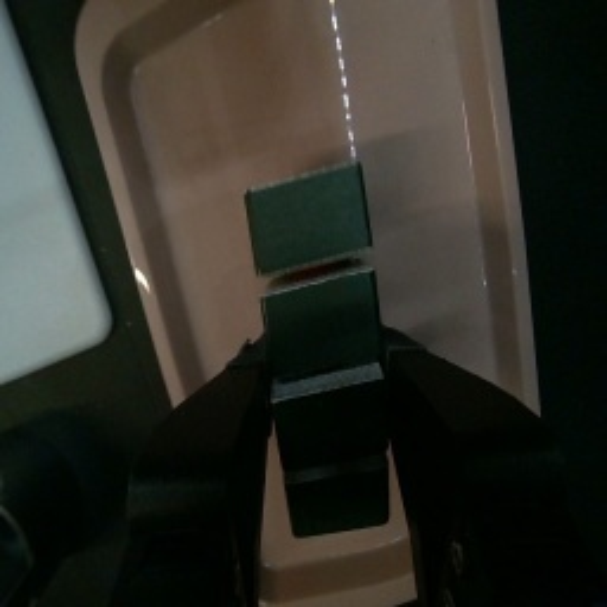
Operator: Need depth of the surface at (186, 58) from the camera. A rough figure will do.
Robot: The depth is 15 centimetres.
Operator: Camera distance of the flat pink tray seen at (451, 214)? A rough figure will do.
Robot: Approximately 16 centimetres.
